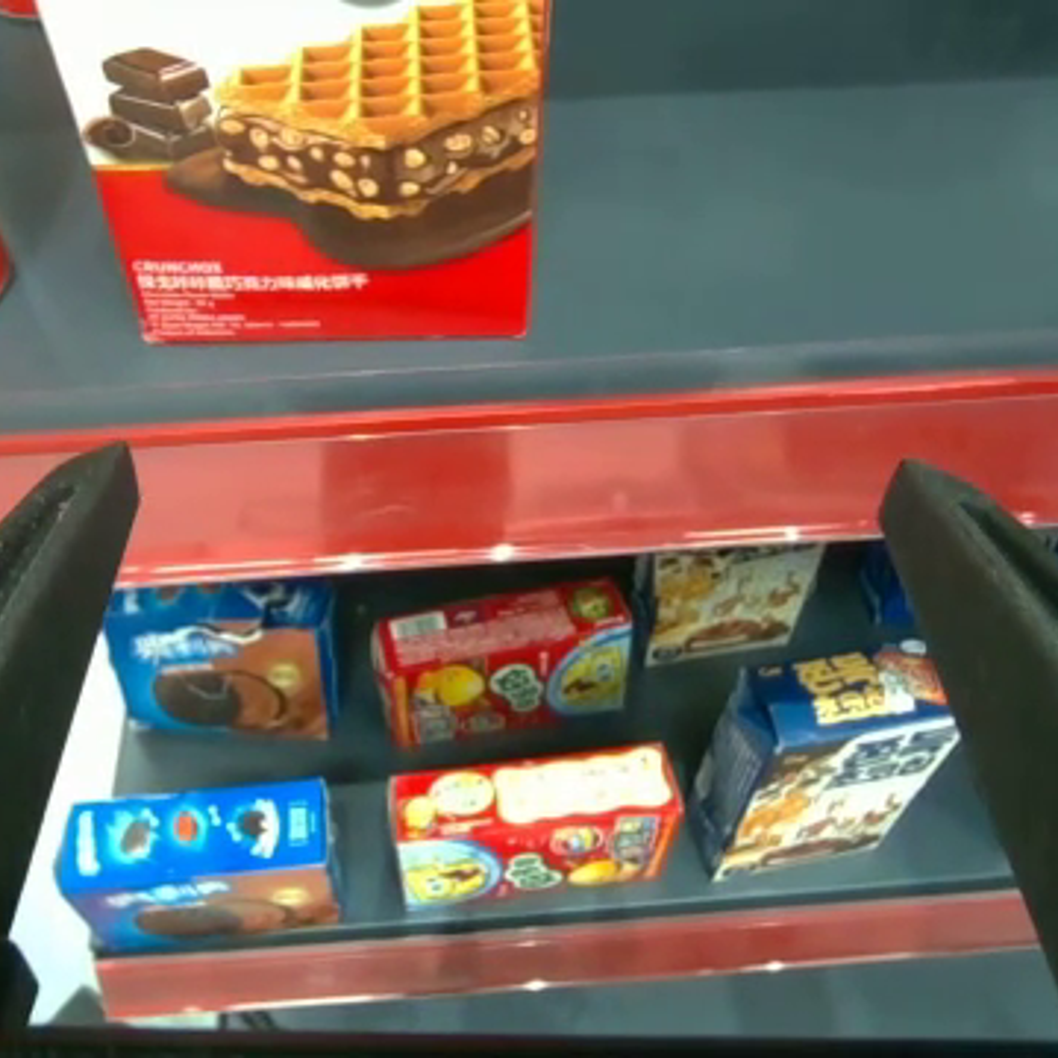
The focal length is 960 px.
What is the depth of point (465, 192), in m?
0.197
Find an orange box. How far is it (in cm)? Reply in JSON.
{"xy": [512, 827], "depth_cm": 46.3}
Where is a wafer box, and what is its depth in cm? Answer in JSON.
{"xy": [310, 130], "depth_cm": 18.7}
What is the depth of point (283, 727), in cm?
57.4
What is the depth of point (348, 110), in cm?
18.4
